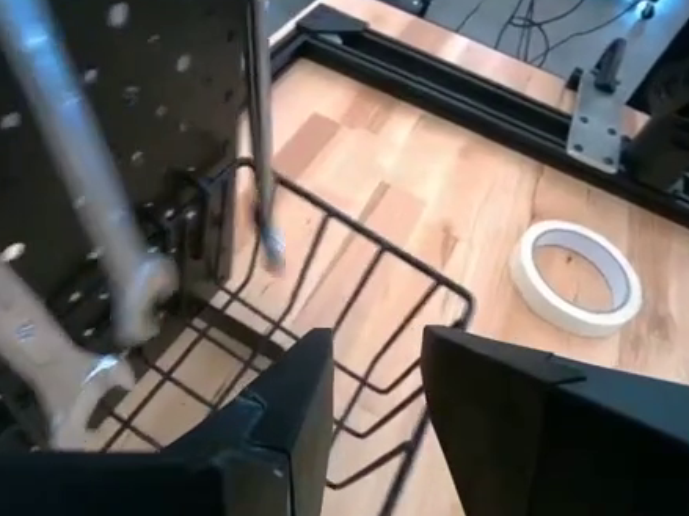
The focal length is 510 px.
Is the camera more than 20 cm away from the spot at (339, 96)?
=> Yes
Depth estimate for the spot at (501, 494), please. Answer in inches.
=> 2.9 in
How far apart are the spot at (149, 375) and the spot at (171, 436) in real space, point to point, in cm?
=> 3.9 cm
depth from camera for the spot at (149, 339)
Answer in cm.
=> 26.5 cm
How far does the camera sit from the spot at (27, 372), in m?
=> 0.183 m
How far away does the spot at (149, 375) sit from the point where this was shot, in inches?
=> 11.5 in
